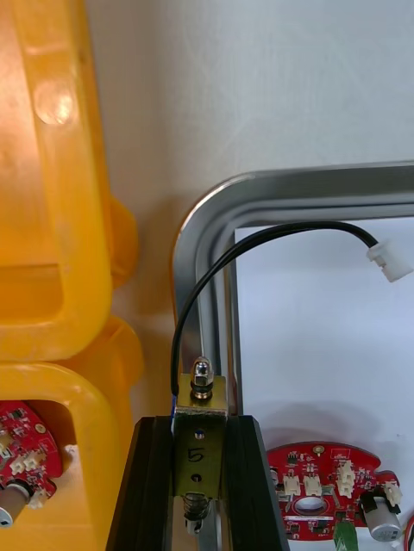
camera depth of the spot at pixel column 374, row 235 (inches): 6
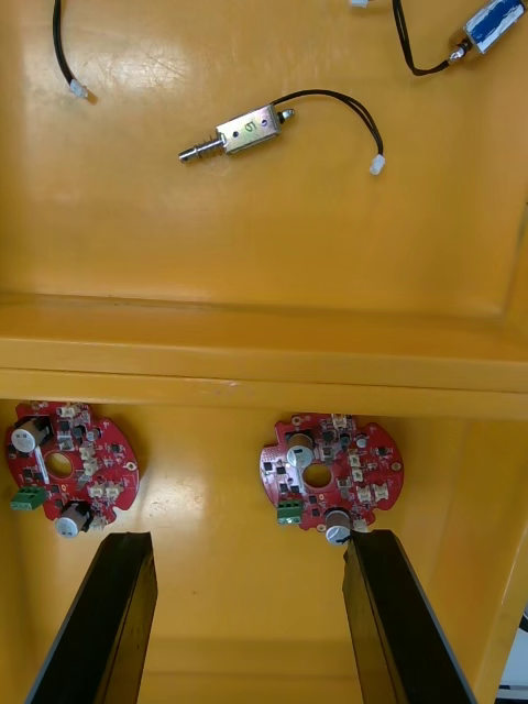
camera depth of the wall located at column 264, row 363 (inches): 8
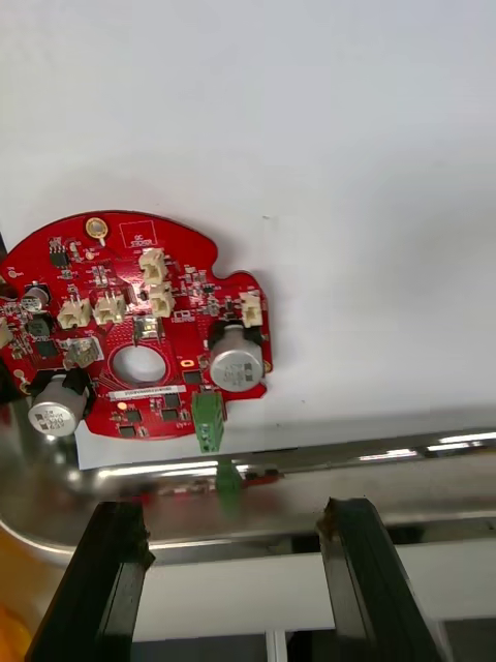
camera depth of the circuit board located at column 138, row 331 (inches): 5
